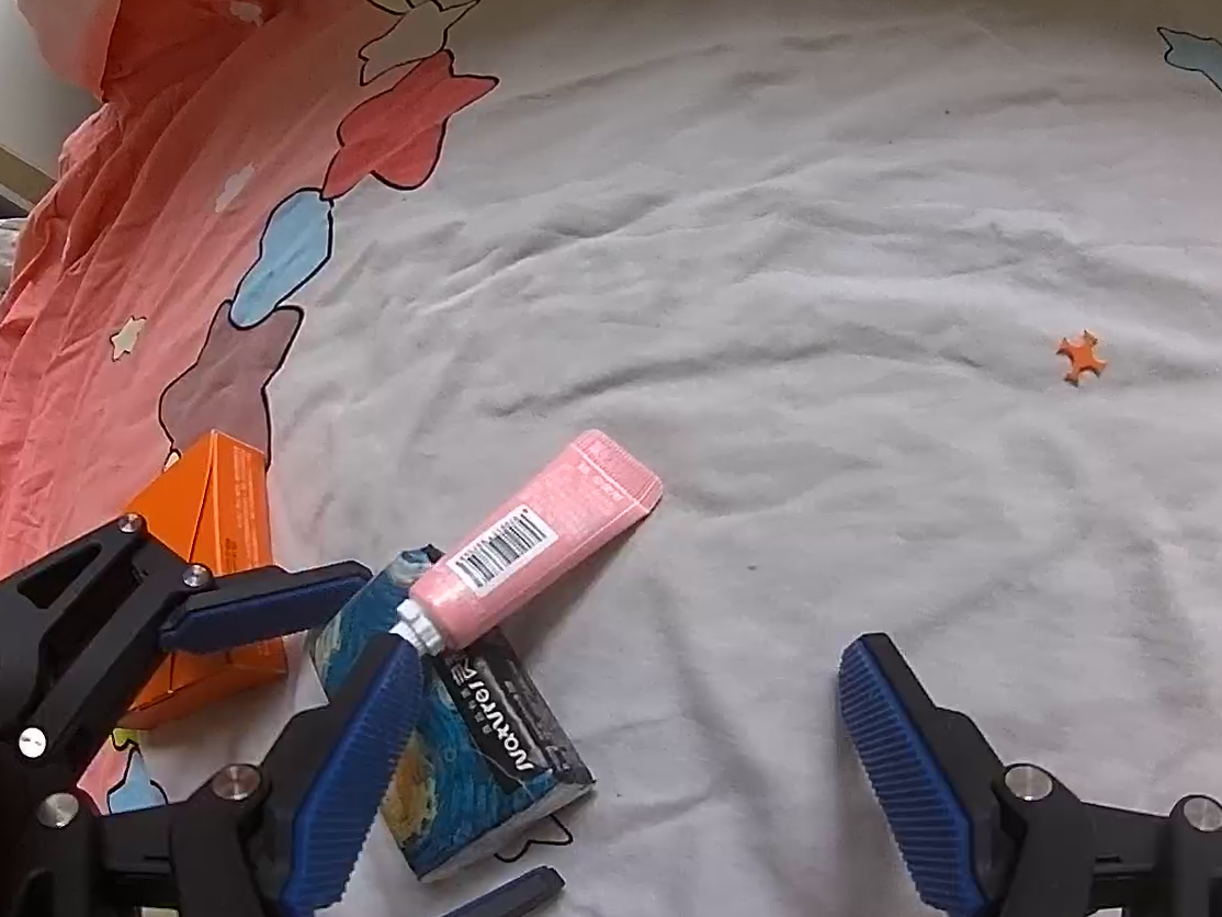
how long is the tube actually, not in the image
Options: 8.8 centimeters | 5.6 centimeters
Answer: 5.6 centimeters
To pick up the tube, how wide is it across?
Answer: 1.9 centimeters.
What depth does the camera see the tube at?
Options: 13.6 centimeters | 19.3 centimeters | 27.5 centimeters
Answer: 13.6 centimeters
